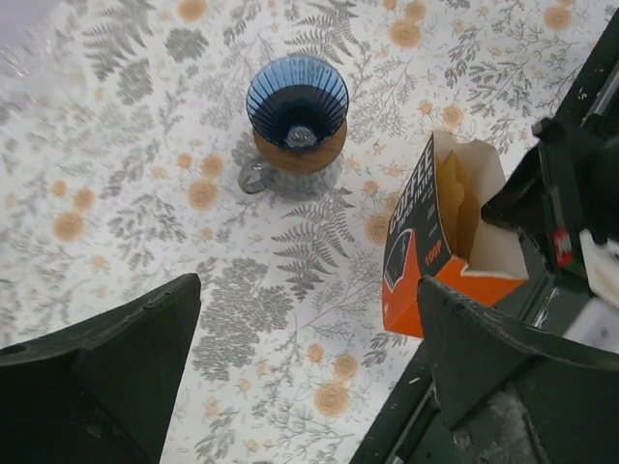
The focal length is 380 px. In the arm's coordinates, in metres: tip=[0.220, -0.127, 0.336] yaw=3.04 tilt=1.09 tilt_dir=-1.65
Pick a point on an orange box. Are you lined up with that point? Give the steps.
Orange box: pixel (418, 251)
Going straight down, the gripper lands at: (316, 310)
Gap right in the picture ≈ 0.081 m
Gap up in the picture ≈ 0.040 m
Picture right, in the arm's axes = (cos(yaw), sin(yaw)) = (cos(3.04), sin(3.04)) = (-0.995, 0.101)
Picture up, in the arm's axes = (-sin(yaw), cos(yaw)) = (-0.101, -0.995)
Move = gap right × picture right + gap up × picture up = 0.081 × (-0.995, 0.101) + 0.040 × (-0.101, -0.995) = (-0.085, -0.032) m
Target = tip + move = (0.220, -0.127) + (-0.085, -0.032) = (0.135, -0.159) m
Length of the move = √((-0.085)² + (-0.032)²) = 0.091 m
Lined up (within 0.02 m)? 0.091 ≥ 0.02, so no
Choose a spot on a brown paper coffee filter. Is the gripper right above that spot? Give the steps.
Brown paper coffee filter: pixel (450, 190)
Going straight down, the gripper lands at: (316, 310)
Gap right in the picture ≈ 0.113 m
Gap up in the picture ≈ 0.095 m
Picture right, in the arm's axes = (cos(yaw), sin(yaw)) = (cos(3.04), sin(3.04)) = (-0.995, 0.101)
Picture up, in the arm's axes = (-sin(yaw), cos(yaw)) = (-0.101, -0.995)
Move = gap right × picture right + gap up × picture up = 0.113 × (-0.995, 0.101) + 0.095 × (-0.101, -0.995) = (-0.122, -0.083) m
Target = tip + move = (0.220, -0.127) + (-0.122, -0.083) = (0.098, -0.210) m
Length of the move = √((-0.122)² + (-0.083)²) = 0.148 m
Lined up (within 0.02 m)? 0.148 ≥ 0.02, so no
